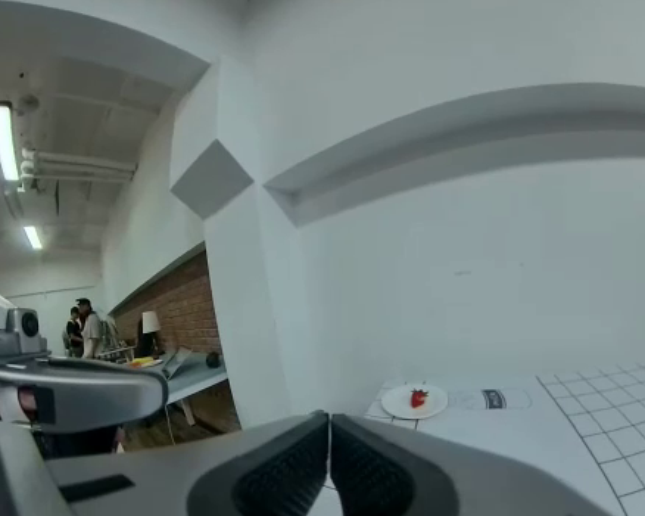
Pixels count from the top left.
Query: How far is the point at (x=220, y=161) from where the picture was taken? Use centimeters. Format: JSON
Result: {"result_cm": 76.6}
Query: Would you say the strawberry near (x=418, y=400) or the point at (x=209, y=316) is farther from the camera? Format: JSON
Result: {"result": "point at (x=209, y=316)"}
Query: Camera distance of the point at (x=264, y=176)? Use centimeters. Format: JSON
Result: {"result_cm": 81.8}
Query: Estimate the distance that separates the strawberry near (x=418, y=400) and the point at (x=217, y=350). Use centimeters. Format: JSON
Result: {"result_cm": 130.5}
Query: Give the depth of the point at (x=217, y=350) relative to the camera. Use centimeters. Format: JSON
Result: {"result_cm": 129.1}
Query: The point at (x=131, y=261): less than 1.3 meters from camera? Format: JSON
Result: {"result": false}
